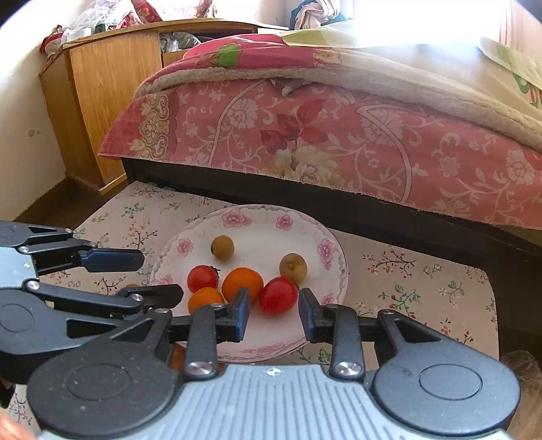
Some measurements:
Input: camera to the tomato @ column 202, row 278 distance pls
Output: The tomato @ column 202, row 278 sits about 22.0 cm away.
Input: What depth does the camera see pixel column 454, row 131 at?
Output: About 18.4 cm from the camera.
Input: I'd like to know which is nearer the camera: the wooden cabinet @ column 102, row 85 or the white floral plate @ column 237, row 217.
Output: I'd say the white floral plate.
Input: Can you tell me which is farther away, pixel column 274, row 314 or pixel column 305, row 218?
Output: I think pixel column 305, row 218.
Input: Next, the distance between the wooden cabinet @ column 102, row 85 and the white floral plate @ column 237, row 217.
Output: About 70.2 cm.
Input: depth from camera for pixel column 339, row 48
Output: 20.4 cm.
